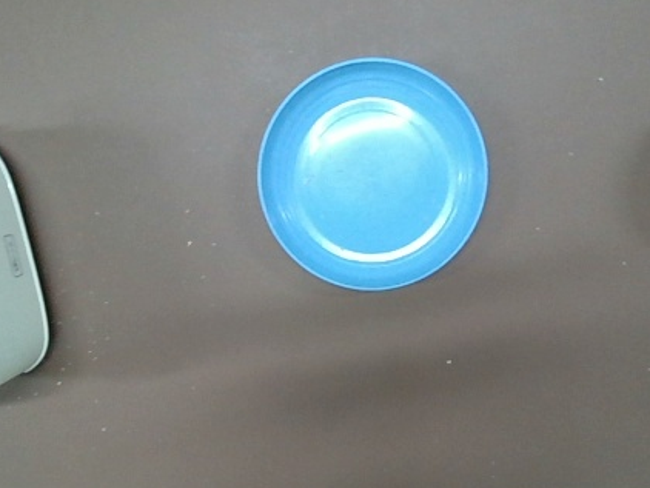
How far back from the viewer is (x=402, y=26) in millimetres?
530

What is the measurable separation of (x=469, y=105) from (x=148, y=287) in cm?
34.1

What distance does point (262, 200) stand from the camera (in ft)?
1.744

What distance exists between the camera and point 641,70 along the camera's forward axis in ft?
1.716

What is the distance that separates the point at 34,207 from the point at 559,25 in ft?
1.648

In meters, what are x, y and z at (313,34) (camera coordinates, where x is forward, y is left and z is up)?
(0.536, 0.010, 0.182)

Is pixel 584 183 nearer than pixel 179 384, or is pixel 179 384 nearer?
pixel 584 183

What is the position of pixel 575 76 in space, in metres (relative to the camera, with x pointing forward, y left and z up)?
(0.527, -0.219, 0.146)

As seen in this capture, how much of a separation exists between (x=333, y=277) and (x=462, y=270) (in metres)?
0.121

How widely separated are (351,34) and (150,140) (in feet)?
0.670

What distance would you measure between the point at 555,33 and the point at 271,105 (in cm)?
25.4

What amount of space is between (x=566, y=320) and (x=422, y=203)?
0.177 m

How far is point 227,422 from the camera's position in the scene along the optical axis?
58.9 centimetres

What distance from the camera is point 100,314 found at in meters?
0.582

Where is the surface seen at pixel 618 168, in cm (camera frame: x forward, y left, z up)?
(53.5, -26.4, 6.8)

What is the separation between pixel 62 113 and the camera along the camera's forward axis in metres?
0.558

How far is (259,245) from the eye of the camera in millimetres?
563

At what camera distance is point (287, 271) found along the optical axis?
0.565m

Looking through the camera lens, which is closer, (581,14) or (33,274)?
(581,14)

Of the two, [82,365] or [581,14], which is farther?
[82,365]

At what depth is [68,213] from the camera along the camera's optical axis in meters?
0.570
